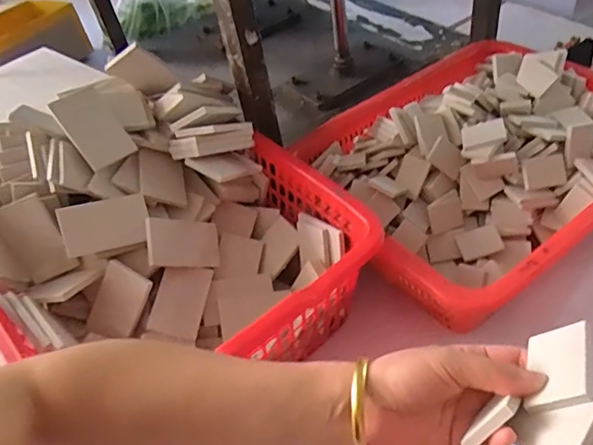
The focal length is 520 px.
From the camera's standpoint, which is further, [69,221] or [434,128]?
[434,128]

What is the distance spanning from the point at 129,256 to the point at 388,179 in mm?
345

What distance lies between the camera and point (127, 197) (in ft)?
1.984

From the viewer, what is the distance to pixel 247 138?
2.214 ft

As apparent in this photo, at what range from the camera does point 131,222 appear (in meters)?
0.628

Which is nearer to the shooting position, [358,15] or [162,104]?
[162,104]

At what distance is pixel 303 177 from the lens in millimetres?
616

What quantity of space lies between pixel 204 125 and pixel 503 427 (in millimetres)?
472

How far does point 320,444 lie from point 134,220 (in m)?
0.397

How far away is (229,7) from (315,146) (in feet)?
0.667

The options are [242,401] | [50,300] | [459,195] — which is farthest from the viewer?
[459,195]

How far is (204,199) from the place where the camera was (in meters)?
0.665

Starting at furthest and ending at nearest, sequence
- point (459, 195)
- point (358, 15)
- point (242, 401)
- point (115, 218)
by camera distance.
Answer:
point (358, 15), point (459, 195), point (115, 218), point (242, 401)

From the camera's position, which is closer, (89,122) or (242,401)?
(242,401)

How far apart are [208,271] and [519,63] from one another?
1.717ft

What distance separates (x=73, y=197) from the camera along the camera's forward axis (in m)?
0.608

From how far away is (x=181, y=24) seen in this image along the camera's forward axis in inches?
48.40

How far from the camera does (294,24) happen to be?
1092 mm

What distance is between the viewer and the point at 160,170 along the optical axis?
2.119 ft

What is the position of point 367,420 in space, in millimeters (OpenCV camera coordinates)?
(43, 120, 306)

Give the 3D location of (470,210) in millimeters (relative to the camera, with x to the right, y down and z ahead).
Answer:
(235, -16, 686)

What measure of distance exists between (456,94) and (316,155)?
0.683 ft

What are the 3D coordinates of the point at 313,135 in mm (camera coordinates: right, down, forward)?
(25, -119, 726)
